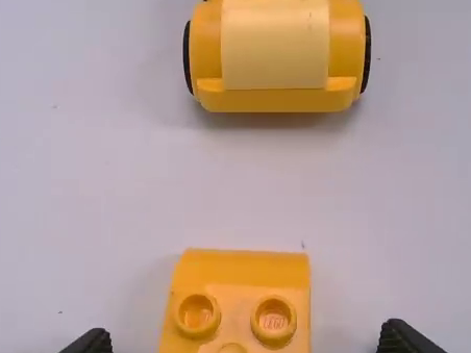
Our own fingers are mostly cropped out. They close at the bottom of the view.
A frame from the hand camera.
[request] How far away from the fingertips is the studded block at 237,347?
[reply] 1.2 cm
